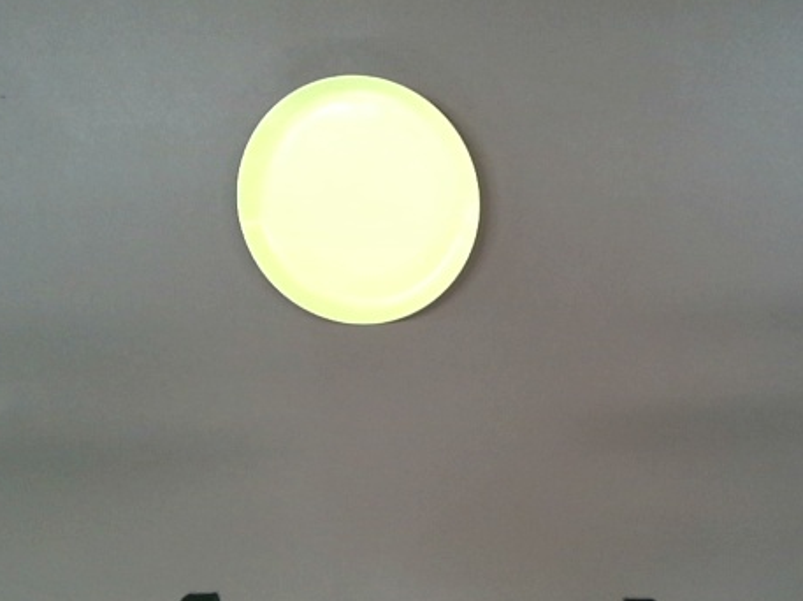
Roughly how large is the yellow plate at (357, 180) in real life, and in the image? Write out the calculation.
True size ≈ 18.5 cm
Opposite edges: (358, 76), (358, 322)
Size in the image = 322 - 76 = 246 px
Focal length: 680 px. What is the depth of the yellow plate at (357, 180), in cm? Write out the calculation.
Depth = focal length × true size / size in the image = 680 × 18.5 / 246 = 51.1 cm
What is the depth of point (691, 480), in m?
0.59
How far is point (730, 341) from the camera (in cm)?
55.8
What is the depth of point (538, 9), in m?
0.49
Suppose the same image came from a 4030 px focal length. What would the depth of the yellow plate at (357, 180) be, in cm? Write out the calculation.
Depth = focal length × true size / size in the image = 4030 × 18.5 / 246 = 303.1 cm
